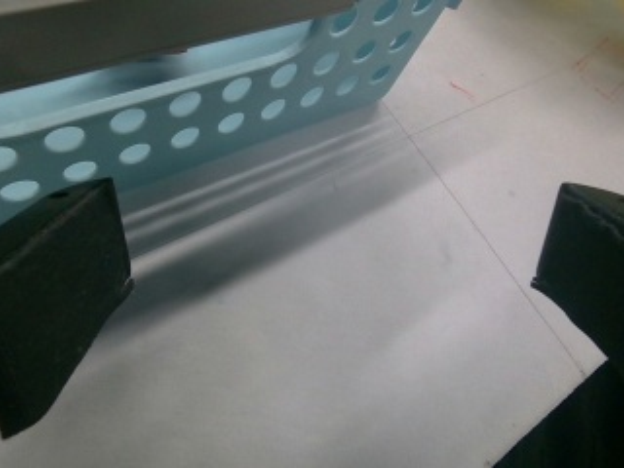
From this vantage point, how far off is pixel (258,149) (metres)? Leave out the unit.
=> 0.154
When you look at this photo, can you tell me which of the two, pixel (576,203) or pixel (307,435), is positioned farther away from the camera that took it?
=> pixel (307,435)
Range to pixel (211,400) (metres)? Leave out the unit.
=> 0.117
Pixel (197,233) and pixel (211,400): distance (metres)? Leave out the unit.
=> 0.051
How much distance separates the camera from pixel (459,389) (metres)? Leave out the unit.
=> 0.135
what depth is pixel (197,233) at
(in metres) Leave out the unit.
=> 0.136
